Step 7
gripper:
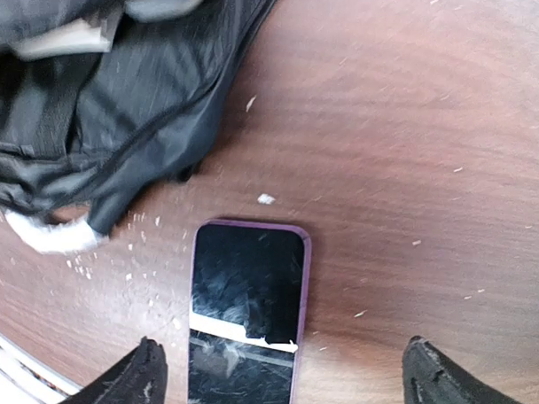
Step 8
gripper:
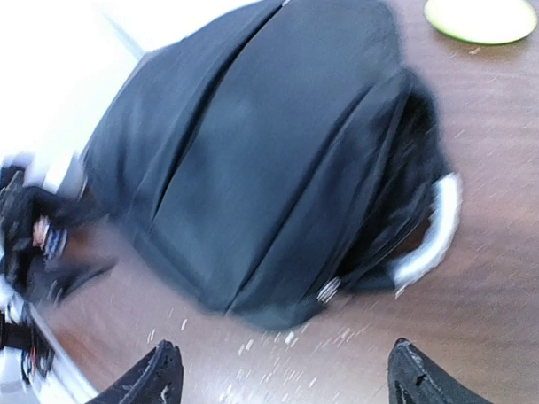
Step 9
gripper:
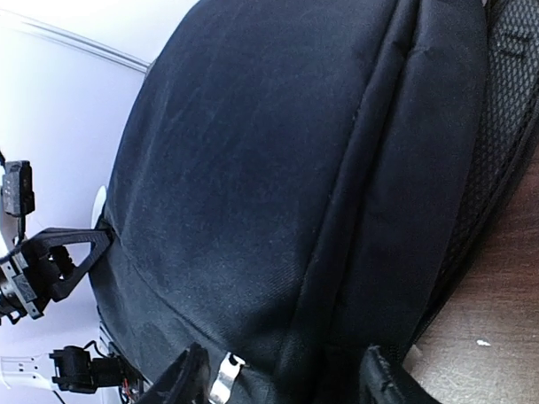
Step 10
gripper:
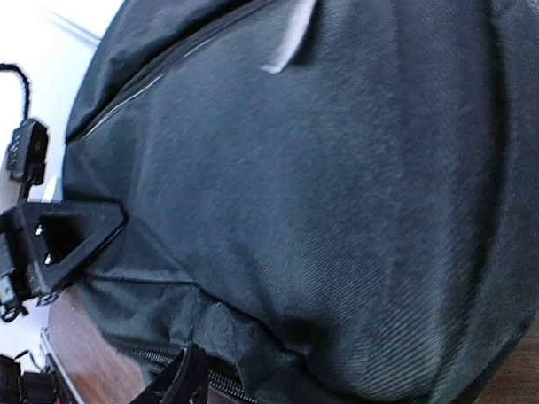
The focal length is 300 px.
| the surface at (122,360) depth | 0.257 m |
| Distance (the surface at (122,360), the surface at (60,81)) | 0.645 m |
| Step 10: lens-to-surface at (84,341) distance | 0.333 m |
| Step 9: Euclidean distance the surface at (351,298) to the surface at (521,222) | 0.120 m |
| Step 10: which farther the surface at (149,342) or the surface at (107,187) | The surface at (107,187) |
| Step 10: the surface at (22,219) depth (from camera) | 0.159 m |
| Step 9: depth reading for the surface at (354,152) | 0.117 m |
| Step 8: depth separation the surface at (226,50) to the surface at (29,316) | 0.227 m |
